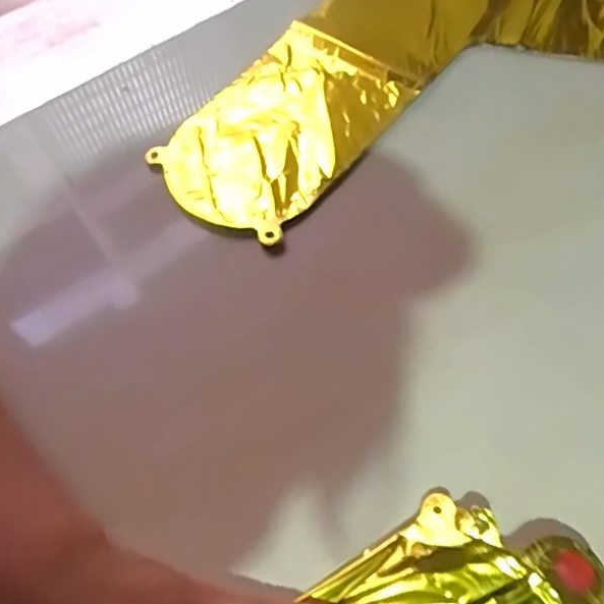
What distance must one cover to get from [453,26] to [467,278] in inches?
9.00

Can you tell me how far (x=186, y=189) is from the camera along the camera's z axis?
0.39 m

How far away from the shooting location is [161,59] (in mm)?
497

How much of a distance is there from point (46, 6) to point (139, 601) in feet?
7.24

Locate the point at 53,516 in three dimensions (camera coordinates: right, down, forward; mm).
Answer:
(-110, 94, 259)

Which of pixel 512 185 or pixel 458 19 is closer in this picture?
pixel 512 185

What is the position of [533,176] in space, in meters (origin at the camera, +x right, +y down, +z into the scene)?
(0.154, -0.085, 0.385)

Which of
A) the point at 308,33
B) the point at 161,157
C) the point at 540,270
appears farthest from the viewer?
the point at 308,33

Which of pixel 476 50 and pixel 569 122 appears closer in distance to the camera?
pixel 569 122

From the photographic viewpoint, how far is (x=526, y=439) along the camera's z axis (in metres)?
0.32

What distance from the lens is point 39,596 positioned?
0.802 feet

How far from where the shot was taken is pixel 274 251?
367 mm

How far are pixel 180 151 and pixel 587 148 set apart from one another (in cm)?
28.0

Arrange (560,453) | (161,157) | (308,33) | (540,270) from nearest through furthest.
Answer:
(560,453), (540,270), (161,157), (308,33)

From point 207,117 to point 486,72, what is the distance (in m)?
0.21

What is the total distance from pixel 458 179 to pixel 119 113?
1.121ft

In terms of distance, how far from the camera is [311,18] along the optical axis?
1.538ft

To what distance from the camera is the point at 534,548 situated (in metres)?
0.28

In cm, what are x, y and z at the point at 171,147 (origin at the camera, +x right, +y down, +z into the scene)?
(-9.5, -11.3, 40.6)

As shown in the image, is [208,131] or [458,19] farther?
[458,19]

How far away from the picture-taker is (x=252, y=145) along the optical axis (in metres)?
0.40

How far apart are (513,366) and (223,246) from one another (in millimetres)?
192

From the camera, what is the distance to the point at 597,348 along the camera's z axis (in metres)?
0.34
